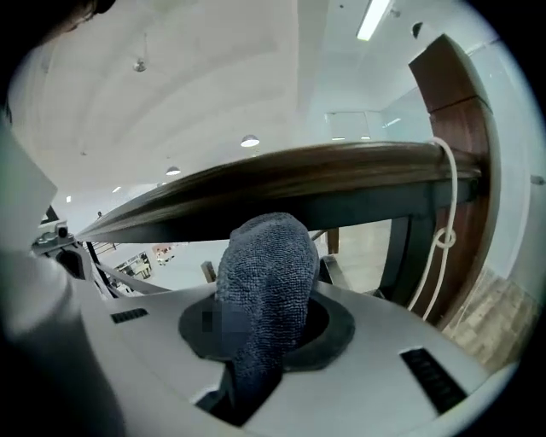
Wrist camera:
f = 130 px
Prompt: the depth at the point at (377,127)?
[a] 190 cm
[b] 132 cm
Response: a

Prompt: Please report the distance between the lens and the point at (351,114).
[a] 375 cm
[b] 101 cm
[c] 195 cm
[d] 721 cm
Response: c

Prompt: I'd like to know the distance between the point at (377,127) and the point at (351,114).
[a] 15 cm
[b] 24 cm
[c] 38 cm
[d] 61 cm
Response: d

